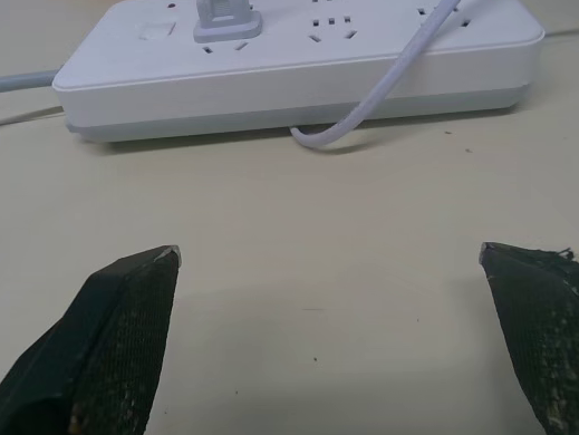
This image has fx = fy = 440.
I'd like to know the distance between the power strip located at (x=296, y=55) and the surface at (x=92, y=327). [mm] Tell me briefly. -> Best guess: 138 mm.
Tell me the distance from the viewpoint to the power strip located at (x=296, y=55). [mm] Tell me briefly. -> Close to 173 mm.
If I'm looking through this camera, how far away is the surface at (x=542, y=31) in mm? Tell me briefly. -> Somewhere near 165 mm.
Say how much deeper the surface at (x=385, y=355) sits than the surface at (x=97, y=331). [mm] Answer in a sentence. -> It's 49 mm farther away.
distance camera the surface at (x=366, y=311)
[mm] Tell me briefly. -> 123 mm from the camera.
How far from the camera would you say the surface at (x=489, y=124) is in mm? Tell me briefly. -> 180 mm from the camera.
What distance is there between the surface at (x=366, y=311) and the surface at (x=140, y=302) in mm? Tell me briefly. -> ~67 mm
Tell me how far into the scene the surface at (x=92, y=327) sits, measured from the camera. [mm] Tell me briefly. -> Roughly 64 mm.
